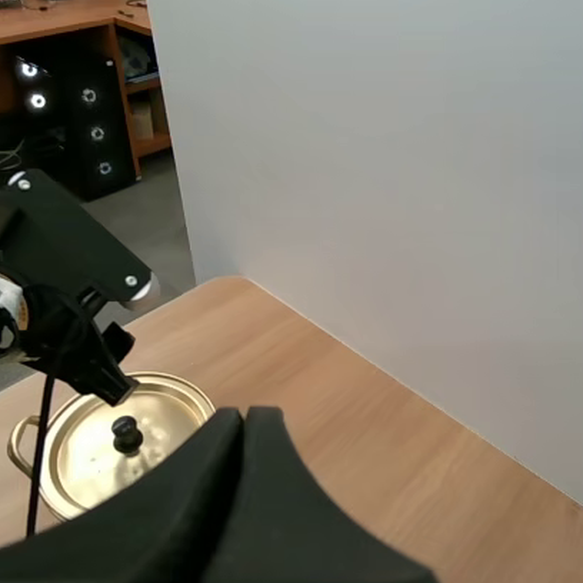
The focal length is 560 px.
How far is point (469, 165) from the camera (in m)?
0.472
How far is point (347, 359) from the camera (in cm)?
71.3
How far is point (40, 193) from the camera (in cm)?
35.0
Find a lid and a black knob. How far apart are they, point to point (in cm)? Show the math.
Lid: pixel (102, 447), depth ≈ 52.1 cm
Black knob: pixel (127, 437), depth ≈ 50.4 cm
Offset in the image plane ≈ 3.3 cm
Depth offset = 52.1 - 50.4 = 1.7 cm
Total distance = sqrt(offset in the image plane^2 + depth offset^2) = sqrt(3.3^2 + 1.7^2) = 3.7 cm
